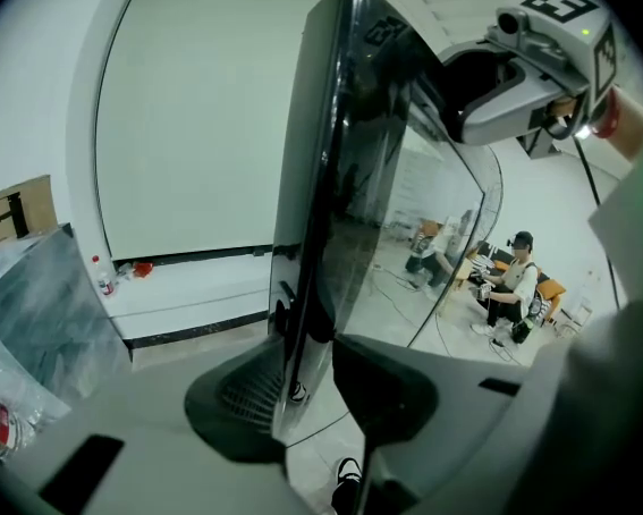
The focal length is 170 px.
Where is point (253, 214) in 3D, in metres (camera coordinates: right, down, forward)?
(-0.410, -0.257, 0.965)

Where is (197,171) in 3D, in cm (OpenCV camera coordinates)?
(-61.3, -42.7, 67.2)

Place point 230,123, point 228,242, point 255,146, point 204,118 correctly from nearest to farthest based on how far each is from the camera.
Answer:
1. point 204,118
2. point 230,123
3. point 255,146
4. point 228,242

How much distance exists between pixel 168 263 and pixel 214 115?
2.979 ft

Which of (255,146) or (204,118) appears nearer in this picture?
(204,118)

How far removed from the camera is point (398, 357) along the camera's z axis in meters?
0.07

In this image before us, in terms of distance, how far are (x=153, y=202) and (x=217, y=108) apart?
567mm

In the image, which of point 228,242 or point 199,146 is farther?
point 228,242

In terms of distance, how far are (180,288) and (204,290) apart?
0.14 meters

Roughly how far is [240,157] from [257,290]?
78.5 cm

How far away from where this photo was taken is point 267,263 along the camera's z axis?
1111 millimetres

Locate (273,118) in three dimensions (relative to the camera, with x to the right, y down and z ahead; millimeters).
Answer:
(-250, -765, 753)

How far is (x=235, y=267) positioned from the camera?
39.66 inches

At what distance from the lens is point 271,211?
3.359 ft

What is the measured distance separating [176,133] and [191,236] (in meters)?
0.55

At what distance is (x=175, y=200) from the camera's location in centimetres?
66.3

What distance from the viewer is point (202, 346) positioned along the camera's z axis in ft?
2.82

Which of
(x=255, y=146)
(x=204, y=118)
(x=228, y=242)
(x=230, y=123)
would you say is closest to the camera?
(x=204, y=118)

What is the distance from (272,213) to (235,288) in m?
0.52

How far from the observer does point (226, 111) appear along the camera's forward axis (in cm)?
60.4

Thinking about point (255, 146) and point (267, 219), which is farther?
point (267, 219)

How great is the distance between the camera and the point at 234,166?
76.7cm

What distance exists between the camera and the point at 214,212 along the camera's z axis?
2.695 feet
